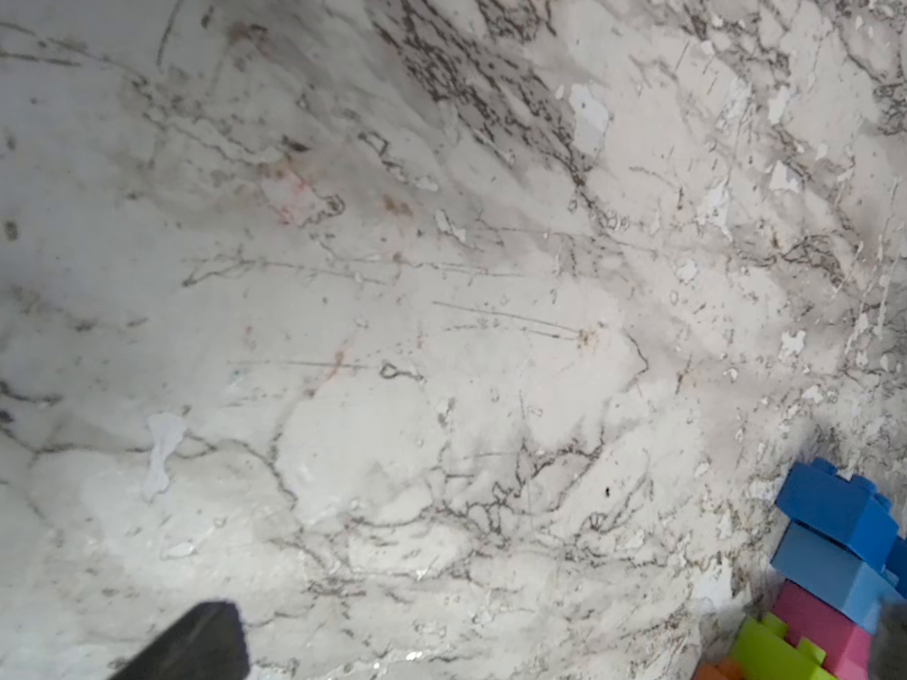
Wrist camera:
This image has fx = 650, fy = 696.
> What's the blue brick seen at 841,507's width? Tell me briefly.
Probably around 0.025 m.
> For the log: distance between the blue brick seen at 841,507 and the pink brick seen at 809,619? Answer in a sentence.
It's about 0.043 m.
